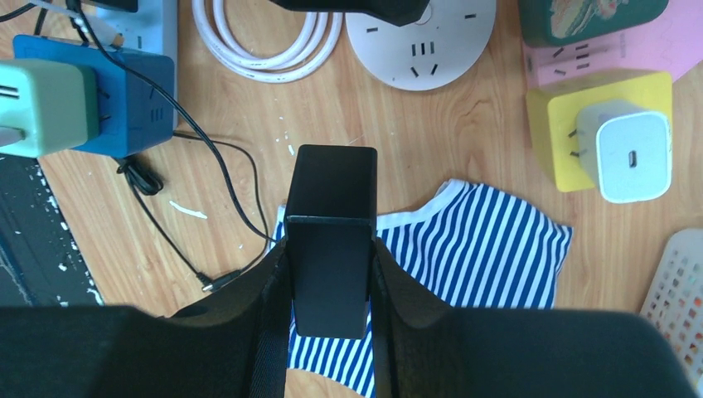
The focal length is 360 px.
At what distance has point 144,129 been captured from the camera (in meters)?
0.222

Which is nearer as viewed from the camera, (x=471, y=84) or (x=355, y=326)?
(x=355, y=326)

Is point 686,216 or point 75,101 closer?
point 75,101

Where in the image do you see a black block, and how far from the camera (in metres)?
[330,191], 0.119 metres

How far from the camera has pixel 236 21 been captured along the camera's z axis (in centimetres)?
26.3

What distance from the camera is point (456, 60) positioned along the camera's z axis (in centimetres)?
24.5

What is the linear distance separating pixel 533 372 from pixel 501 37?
0.290m

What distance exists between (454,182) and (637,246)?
0.624 feet

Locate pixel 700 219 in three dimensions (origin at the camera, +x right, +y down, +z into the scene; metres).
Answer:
(0.311, 0.020, 0.313)

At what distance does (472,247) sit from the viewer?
31.6 cm

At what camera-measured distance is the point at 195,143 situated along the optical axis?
0.292 m

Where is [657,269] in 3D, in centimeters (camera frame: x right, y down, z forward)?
(27.9, 6.6, 31.8)

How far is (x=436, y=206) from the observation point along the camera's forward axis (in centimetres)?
29.5

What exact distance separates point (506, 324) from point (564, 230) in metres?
0.325

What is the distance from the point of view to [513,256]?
302 mm

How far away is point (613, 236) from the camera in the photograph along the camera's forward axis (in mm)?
318

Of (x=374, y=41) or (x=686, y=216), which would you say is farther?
(x=686, y=216)

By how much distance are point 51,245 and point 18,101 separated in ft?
0.744
